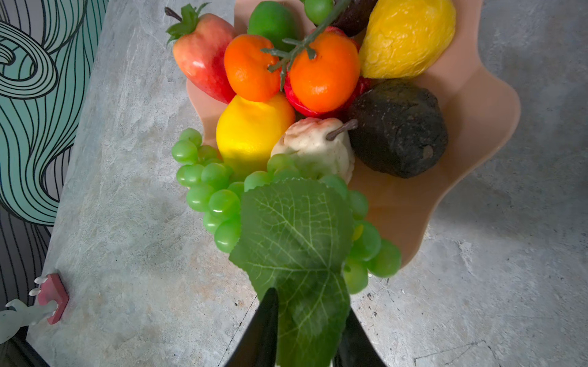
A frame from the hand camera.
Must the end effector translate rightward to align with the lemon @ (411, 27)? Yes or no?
yes

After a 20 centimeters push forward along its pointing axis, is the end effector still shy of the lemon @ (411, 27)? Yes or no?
no

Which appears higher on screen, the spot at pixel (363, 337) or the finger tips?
the finger tips

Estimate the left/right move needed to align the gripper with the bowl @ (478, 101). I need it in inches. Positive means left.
-4.2

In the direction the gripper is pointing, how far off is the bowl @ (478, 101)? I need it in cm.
6.7

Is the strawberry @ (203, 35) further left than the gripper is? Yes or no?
yes

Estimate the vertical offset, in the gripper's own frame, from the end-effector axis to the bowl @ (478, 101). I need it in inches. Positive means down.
-2.8

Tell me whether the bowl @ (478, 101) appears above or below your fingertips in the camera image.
above

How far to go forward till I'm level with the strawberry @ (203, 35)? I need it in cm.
13.3

